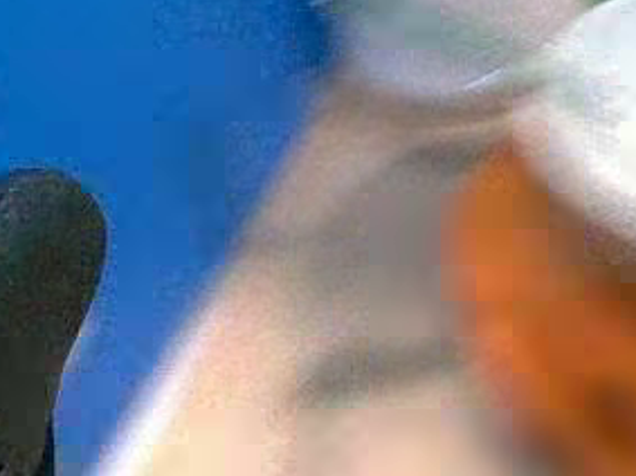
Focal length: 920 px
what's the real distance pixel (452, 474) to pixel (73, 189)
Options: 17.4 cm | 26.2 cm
17.4 cm

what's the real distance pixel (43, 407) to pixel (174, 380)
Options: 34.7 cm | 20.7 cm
20.7 cm

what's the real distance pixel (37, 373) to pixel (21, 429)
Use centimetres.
0.6 cm

